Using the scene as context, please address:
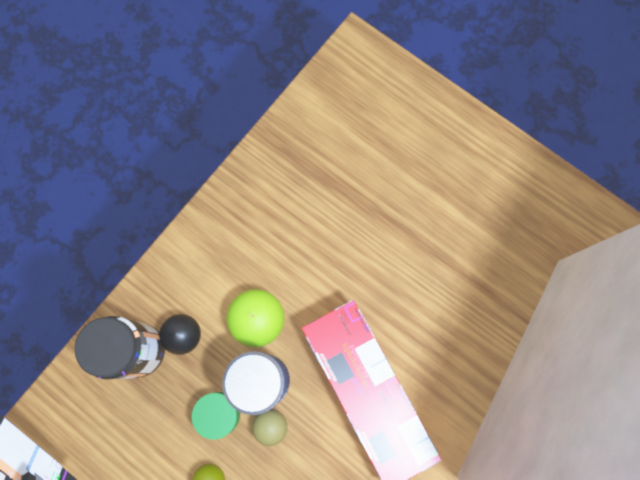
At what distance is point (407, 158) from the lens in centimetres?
81.4

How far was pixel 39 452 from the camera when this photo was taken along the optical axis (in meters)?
0.558

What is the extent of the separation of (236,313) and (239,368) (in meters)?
0.090

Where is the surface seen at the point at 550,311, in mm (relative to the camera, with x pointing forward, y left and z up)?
(708, -272, -84)

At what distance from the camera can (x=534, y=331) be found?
28.64 inches

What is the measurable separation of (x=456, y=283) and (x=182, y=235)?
0.366 m

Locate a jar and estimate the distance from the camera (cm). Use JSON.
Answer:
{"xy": [118, 348], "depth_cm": 63.8}

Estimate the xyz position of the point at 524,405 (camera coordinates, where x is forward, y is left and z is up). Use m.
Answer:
(0.630, -0.215, -0.174)

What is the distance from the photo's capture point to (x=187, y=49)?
1.596 metres

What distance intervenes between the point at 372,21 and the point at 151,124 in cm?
64.8

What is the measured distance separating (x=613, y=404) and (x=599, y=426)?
0.020 meters

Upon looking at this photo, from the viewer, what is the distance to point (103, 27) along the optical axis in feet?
5.286

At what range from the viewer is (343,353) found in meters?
0.689

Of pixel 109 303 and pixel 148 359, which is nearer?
pixel 148 359

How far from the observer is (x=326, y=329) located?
2.281 ft

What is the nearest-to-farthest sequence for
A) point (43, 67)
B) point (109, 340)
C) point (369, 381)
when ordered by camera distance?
point (109, 340)
point (369, 381)
point (43, 67)

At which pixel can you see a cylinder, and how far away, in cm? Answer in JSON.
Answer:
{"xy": [214, 416], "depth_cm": 71.2}

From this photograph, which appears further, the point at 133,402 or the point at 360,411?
the point at 133,402

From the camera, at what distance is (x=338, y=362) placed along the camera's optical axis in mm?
687
